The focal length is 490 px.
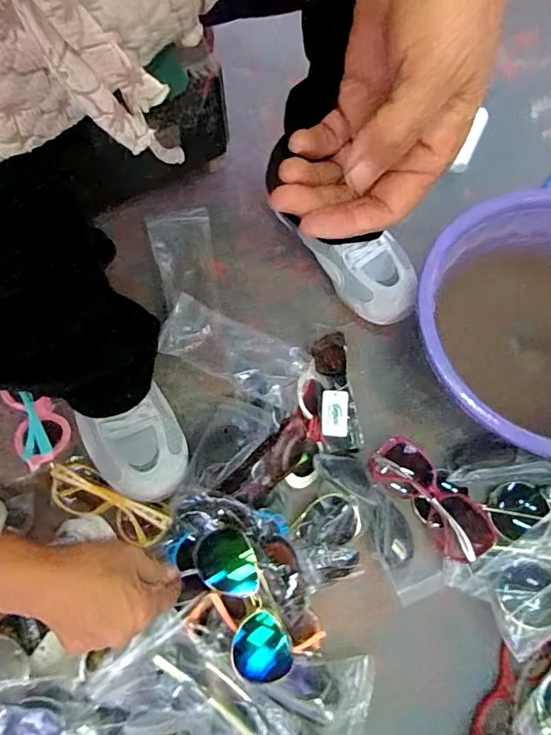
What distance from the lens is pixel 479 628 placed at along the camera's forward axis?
1.637 ft

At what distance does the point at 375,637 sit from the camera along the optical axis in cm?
50.4

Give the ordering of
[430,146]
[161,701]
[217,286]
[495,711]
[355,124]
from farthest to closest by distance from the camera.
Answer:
[217,286]
[495,711]
[161,701]
[355,124]
[430,146]

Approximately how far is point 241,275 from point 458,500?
36.8cm

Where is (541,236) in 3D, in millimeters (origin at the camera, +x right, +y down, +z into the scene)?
(308, -152, 564)

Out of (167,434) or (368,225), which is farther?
(167,434)

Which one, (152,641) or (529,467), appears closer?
(152,641)

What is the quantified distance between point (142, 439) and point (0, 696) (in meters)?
0.246

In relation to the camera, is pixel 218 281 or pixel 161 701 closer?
pixel 161 701

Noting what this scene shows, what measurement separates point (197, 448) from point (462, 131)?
0.421 metres

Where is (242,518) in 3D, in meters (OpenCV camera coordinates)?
(-0.031, 0.143, 0.460)

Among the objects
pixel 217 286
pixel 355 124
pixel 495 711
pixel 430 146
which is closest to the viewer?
pixel 430 146

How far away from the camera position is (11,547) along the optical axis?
0.323 meters

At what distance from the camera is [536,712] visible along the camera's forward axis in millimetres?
467

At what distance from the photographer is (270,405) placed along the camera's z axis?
1.764ft

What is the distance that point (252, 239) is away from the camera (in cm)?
65.0

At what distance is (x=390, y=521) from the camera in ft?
1.646

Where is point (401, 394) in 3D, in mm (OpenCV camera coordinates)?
(151, 32, 584)

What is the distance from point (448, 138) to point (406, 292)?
378 millimetres

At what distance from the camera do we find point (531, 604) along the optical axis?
0.474 m

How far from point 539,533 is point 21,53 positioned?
0.578 meters

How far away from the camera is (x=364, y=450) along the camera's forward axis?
1.790 feet

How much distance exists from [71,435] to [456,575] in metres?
0.448
